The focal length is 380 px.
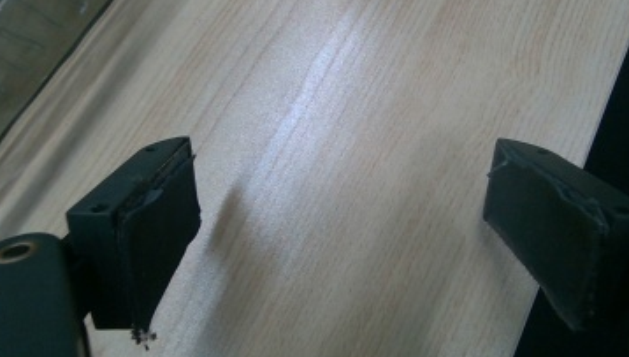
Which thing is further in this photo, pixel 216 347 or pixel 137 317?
pixel 216 347

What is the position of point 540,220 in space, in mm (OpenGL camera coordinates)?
(48, -9, -81)

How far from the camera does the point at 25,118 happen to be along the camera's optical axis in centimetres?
12.9

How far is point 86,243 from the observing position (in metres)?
0.068

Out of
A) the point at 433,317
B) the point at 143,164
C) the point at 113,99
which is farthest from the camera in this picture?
the point at 113,99

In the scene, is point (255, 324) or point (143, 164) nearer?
point (143, 164)

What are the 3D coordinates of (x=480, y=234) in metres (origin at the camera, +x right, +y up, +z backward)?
(0.050, -0.017, -0.115)

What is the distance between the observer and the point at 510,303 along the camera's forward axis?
0.110m

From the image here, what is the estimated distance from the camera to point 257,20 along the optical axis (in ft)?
0.442

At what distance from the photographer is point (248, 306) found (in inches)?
4.43

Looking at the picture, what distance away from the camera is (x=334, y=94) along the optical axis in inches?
5.00

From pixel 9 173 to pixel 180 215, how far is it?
0.253 feet

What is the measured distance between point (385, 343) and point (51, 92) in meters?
0.137

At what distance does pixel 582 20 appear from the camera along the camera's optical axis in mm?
130

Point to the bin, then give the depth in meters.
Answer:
(16, 60), 0.117 meters

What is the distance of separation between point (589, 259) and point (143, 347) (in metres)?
0.113

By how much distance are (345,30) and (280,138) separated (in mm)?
45

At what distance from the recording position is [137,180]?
0.077 m
